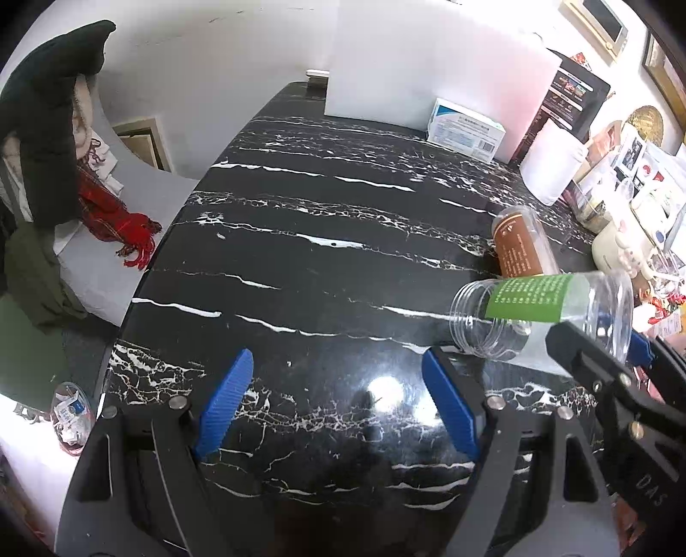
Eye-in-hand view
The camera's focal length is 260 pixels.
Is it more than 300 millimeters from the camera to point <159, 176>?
Yes.
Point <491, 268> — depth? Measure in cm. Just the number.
24.6
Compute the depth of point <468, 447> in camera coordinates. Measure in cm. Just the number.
6.2
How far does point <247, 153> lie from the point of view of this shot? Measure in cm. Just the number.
30.5
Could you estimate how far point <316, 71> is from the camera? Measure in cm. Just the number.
45.7
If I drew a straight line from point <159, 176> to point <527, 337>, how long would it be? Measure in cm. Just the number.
92.6
